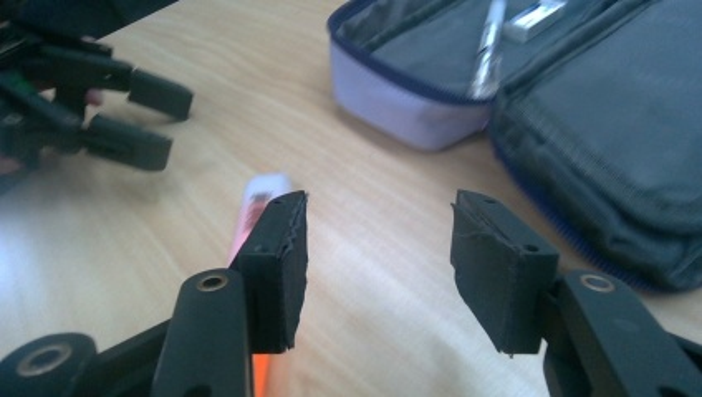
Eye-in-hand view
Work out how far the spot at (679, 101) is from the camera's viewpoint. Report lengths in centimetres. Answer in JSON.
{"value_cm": 15.7}
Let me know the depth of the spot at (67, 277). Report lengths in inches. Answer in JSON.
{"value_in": 7.4}
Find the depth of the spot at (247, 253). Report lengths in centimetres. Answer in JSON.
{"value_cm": 7.0}
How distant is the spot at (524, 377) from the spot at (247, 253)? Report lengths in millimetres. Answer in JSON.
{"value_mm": 112}
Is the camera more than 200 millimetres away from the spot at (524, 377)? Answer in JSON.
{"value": false}
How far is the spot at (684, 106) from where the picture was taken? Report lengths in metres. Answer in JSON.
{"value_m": 0.155}
